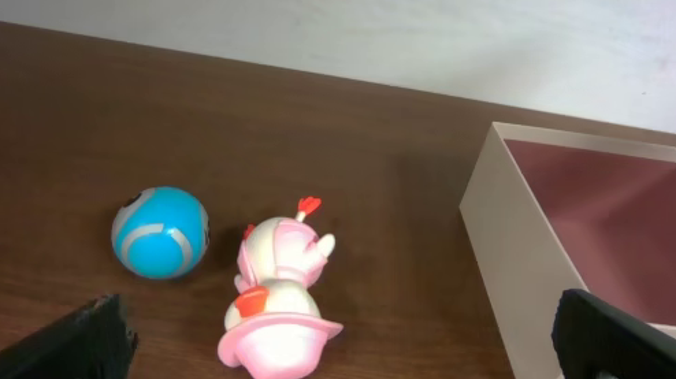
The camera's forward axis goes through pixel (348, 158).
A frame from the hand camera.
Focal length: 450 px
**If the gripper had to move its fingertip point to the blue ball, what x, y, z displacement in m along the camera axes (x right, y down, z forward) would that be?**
(-0.110, 0.005, 0.170)

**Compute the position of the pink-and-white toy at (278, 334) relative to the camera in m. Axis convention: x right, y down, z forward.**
(-0.036, 0.090, 0.227)

